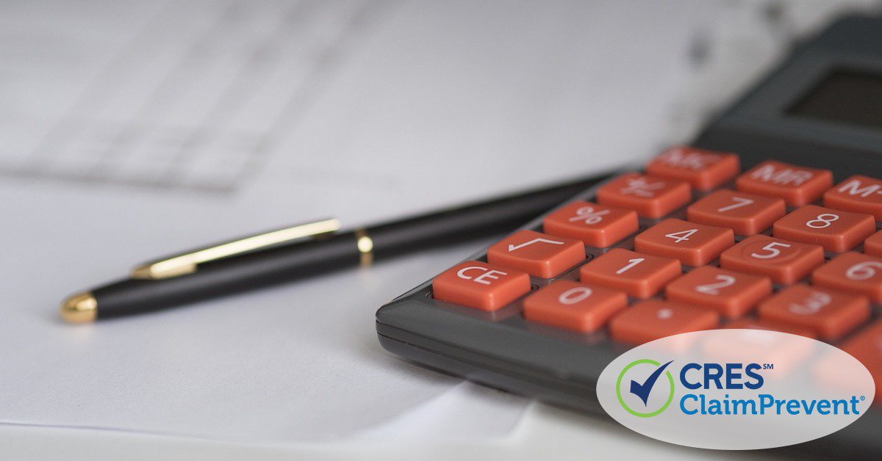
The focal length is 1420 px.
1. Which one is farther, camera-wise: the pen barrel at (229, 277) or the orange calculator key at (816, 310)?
That would be the pen barrel.
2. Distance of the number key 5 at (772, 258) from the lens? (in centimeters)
Close to 22.5 centimetres.
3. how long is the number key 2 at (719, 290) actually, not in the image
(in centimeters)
My estimate is 1.6 centimetres.
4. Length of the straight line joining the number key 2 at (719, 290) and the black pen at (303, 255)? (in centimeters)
About 8.6 centimetres.
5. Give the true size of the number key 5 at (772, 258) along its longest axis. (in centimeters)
It measures roughly 1.6 centimetres.
